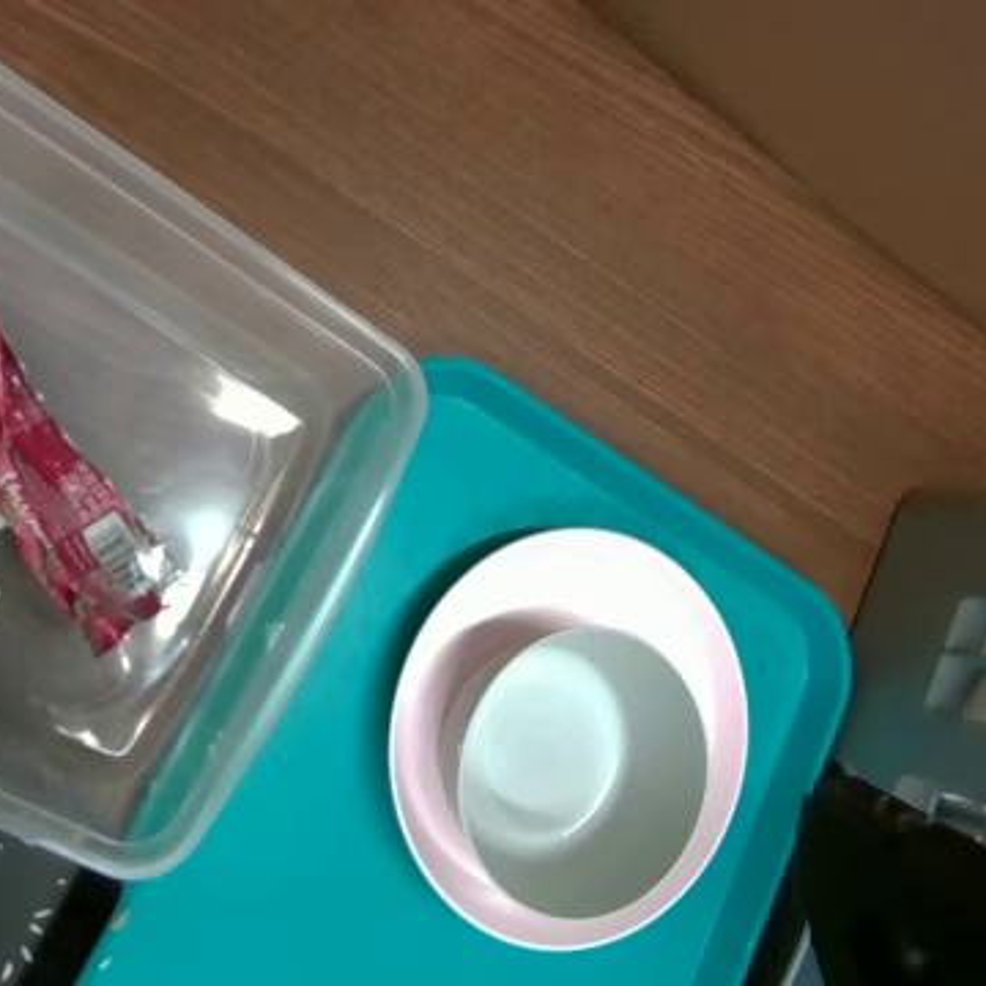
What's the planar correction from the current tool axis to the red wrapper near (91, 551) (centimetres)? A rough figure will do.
left: 10, down: 9

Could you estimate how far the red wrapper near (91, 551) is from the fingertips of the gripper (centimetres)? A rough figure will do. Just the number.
25

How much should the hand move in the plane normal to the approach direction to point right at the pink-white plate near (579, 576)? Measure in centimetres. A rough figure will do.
right: 9, down: 14

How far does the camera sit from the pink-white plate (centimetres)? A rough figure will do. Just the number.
42

